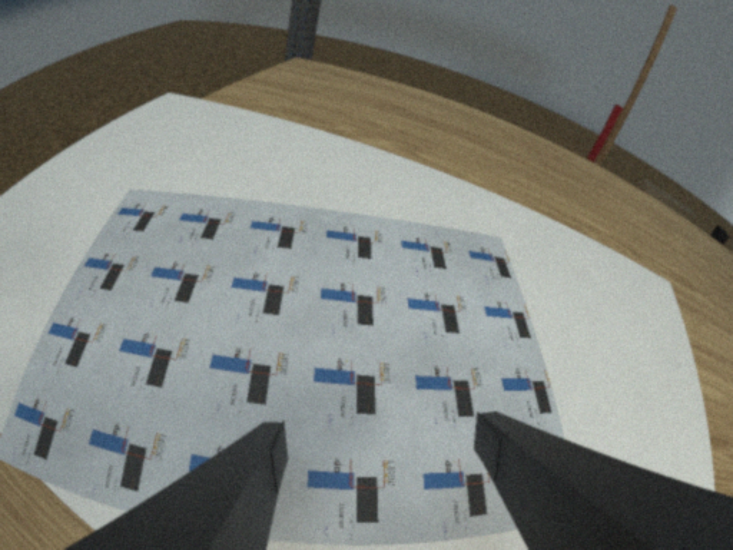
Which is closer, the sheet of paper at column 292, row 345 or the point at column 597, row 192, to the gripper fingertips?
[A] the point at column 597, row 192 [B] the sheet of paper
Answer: B
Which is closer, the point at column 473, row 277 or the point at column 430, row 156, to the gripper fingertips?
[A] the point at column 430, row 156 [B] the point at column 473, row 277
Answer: B
